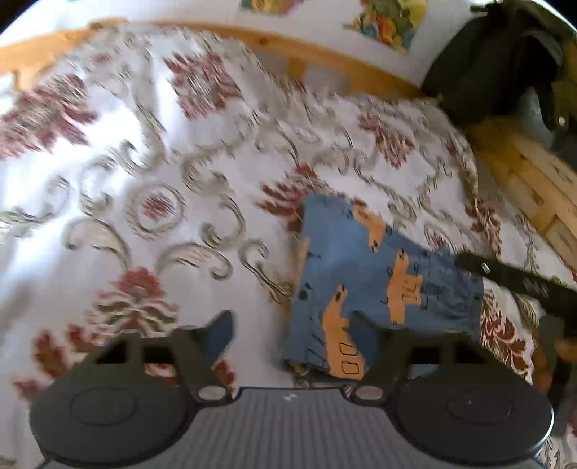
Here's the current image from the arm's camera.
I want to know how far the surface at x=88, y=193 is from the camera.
Approximately 20.3cm.

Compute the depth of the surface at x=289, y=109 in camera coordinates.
Approximately 45.2cm.

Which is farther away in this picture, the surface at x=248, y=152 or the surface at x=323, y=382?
The surface at x=248, y=152.

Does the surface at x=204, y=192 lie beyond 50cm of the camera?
No.

